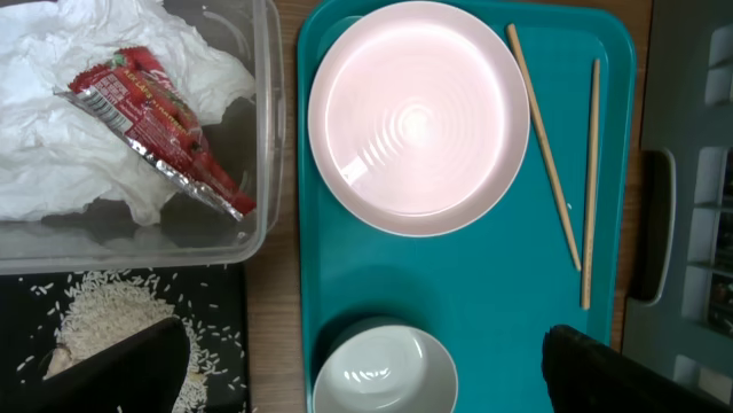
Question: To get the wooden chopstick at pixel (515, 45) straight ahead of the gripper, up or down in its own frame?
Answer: The gripper should go up.

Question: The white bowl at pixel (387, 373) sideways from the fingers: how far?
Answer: Probably 1.9 centimeters to the right.

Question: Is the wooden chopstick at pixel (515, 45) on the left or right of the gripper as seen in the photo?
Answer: It's right for the wooden chopstick at pixel (515, 45).

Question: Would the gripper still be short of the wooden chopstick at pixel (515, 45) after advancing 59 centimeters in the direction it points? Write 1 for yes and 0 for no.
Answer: 0

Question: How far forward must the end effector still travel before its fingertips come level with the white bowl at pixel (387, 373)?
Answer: I'd say 17.1 centimeters.

